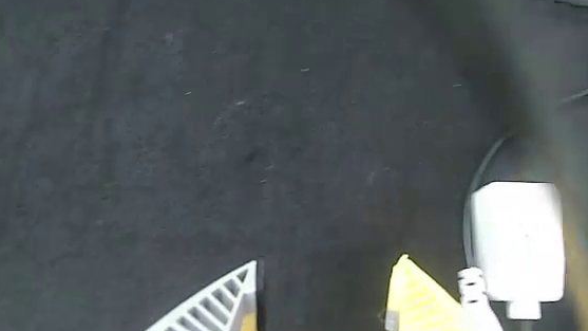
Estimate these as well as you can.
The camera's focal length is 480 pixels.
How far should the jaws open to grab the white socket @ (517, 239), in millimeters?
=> 36 millimeters
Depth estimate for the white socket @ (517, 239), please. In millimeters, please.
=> 194 millimeters
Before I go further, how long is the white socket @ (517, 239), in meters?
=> 0.056 meters
